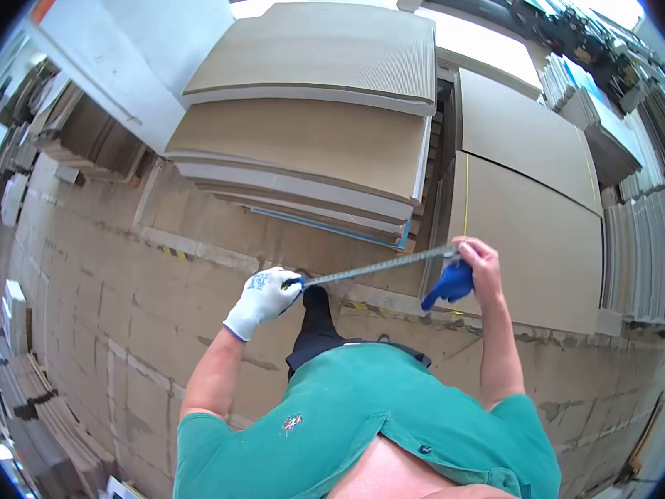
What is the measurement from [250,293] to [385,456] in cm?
32.9

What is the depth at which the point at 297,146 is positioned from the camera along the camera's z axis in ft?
2.286

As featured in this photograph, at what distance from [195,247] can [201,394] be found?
1.289m

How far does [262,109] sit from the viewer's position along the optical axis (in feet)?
2.280

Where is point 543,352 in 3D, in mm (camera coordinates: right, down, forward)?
(1393, 669, 1155)

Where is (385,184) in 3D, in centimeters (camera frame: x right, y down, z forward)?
(14.7, -18.1, 69.5)

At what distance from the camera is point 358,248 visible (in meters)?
1.382

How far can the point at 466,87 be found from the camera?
3.223 feet

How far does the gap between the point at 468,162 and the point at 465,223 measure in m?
0.266

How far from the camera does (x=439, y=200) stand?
4.111 ft

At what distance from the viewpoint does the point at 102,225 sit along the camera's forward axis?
1.428 m

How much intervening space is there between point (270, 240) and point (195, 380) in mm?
1125

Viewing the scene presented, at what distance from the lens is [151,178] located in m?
1.516

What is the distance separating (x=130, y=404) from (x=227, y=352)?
5.614ft

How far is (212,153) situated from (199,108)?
23.8 cm

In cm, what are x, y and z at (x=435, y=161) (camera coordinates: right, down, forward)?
(59.6, -51.3, 134.8)

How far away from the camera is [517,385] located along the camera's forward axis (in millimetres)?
313

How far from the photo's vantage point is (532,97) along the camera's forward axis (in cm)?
102.9
